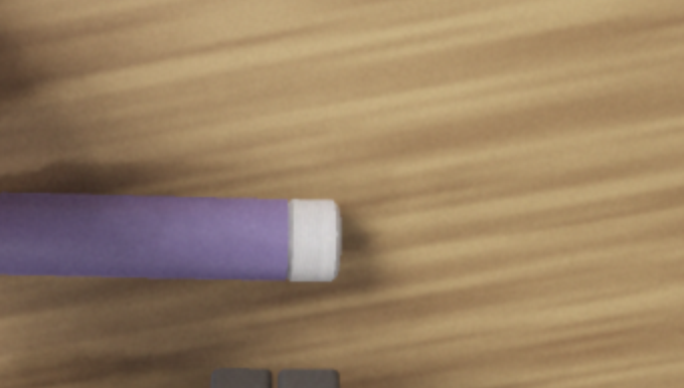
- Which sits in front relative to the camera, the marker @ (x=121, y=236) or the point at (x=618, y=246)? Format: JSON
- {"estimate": "marker @ (x=121, y=236)"}
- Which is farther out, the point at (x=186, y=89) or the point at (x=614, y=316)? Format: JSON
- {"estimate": "point at (x=614, y=316)"}
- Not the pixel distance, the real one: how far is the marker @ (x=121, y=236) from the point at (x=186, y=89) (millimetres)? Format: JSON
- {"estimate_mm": 31}
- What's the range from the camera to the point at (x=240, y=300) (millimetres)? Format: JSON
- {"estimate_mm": 153}
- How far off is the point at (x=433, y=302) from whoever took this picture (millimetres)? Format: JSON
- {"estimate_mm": 158}
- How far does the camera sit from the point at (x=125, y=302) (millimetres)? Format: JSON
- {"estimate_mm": 150}
